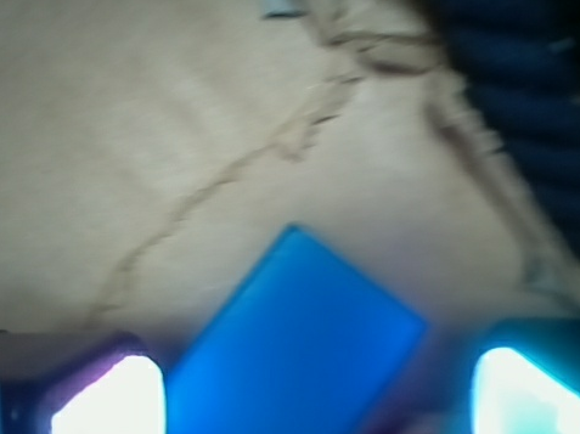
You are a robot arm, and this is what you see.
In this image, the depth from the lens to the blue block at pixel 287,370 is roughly 6.5 cm.
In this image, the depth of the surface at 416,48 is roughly 8.0 cm.
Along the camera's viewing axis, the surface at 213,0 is 8.2 cm out.
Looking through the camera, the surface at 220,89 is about 8.1 cm away.
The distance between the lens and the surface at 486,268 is 8.0 cm.
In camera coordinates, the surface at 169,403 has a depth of 6.5 cm.
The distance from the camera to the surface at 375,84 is 8.2 cm.
